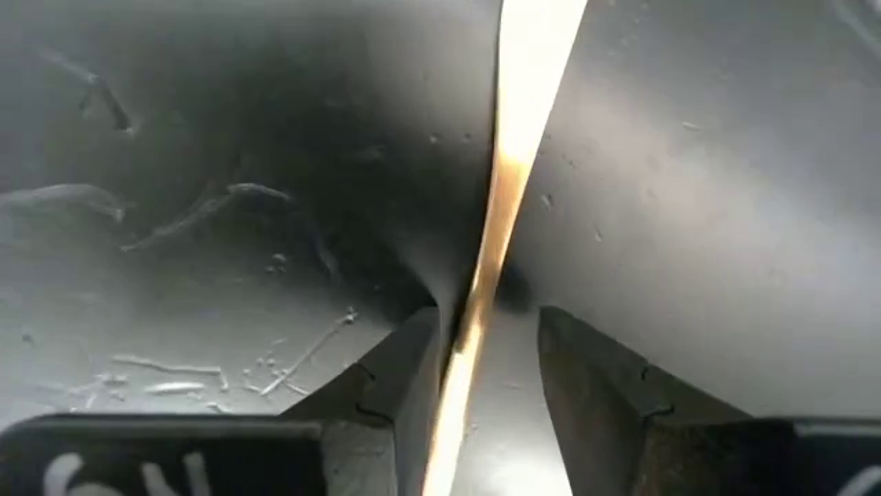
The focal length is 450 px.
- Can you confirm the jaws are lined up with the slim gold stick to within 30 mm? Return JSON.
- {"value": false}
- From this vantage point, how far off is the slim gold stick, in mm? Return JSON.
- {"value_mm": 91}
